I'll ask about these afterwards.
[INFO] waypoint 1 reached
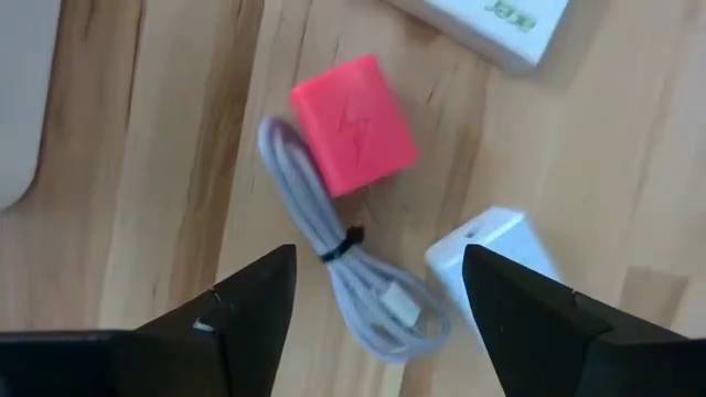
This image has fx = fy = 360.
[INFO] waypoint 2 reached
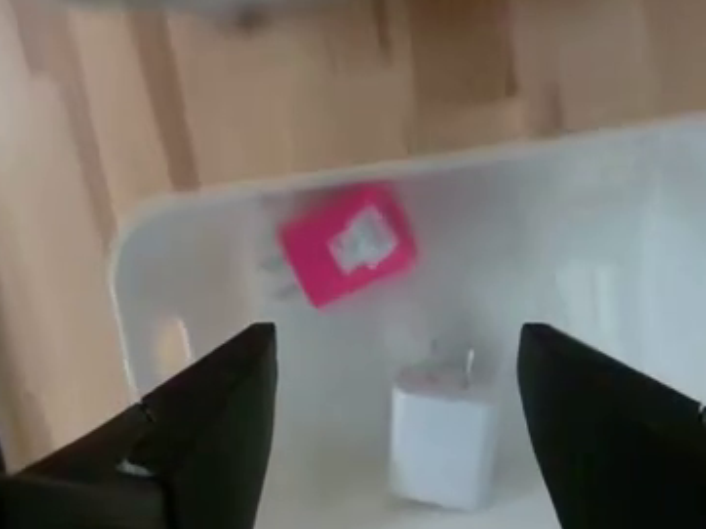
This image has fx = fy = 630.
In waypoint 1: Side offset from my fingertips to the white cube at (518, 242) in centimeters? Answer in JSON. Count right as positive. {"right_cm": 4.9}
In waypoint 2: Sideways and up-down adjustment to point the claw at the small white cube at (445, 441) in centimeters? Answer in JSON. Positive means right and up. {"right_cm": 2.3, "up_cm": -8.9}
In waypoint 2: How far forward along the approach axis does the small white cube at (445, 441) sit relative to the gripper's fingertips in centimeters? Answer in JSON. {"result_cm": 9.5}
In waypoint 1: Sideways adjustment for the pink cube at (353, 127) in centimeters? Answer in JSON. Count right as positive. {"right_cm": -1.1}
